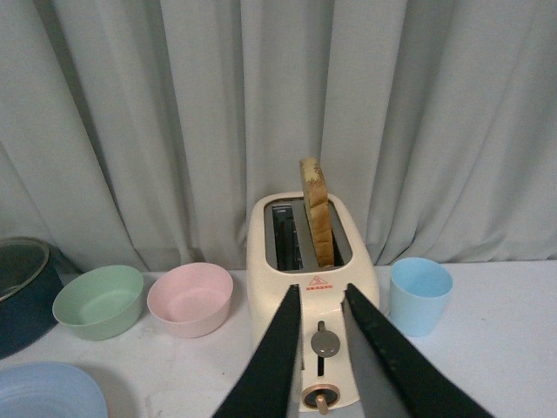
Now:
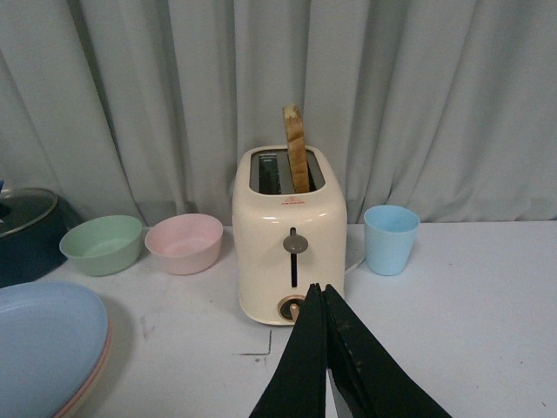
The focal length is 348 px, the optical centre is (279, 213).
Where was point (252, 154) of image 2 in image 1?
[265, 206]
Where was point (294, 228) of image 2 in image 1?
[323, 322]
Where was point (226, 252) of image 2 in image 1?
[237, 306]
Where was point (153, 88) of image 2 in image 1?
[152, 136]
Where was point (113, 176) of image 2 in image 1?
[110, 225]
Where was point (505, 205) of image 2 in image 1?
[538, 246]
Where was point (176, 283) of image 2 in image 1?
[183, 349]
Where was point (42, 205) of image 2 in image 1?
[32, 261]
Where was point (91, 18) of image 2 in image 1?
[79, 60]
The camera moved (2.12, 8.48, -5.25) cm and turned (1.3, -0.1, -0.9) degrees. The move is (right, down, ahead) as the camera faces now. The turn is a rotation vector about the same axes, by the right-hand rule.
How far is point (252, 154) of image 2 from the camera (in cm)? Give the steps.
In image 1: (265, 206)
Lens distortion: small
Without the rotation = (265, 206) rotated by (-1.3, 0.1, 0.9) degrees = (266, 214)
Shift in y = 214 - 154 = 60 px
Pixels from centre = 214 - 213 = 1 px
Depth = (focal length * move down - pixels from centre * move ahead) / shift = (348 * 8.48 - 1 * (-5.25)) / 60 = (2951.04 - (-5.25)) / 60 = 2956.29 / 60 = 49.3 cm
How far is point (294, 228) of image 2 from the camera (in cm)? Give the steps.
In image 1: (323, 322)
Lens distortion: small
Without the rotation = (323, 322) rotated by (-1.3, 0.1, 0.9) degrees = (322, 331)
Shift in y = 331 - 228 = 103 px
Pixels from centre = 331 - 213 = 118 px
Depth = (focal length * move down - pixels from centre * move ahead) / shift = (348 * 8.48 - 118 * (-5.25)) / 103 = (2951.04 - (-619.5)) / 103 = 3570.54 / 103 = 34.7 cm
